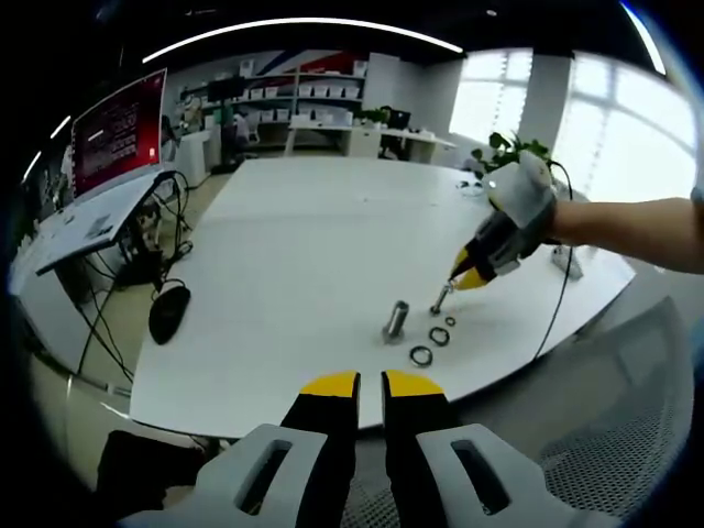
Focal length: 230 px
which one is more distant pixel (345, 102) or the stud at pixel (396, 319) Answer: pixel (345, 102)
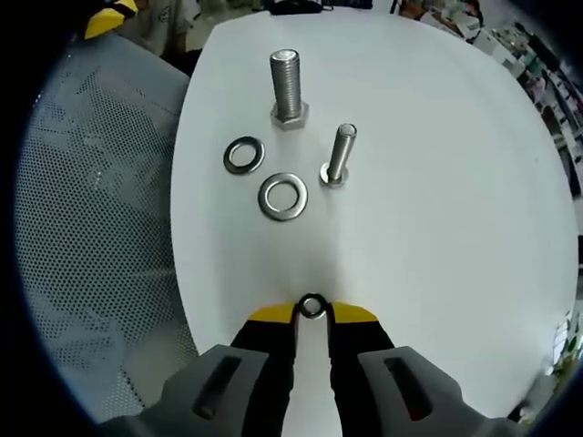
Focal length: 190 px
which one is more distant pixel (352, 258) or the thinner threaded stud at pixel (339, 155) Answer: pixel (352, 258)
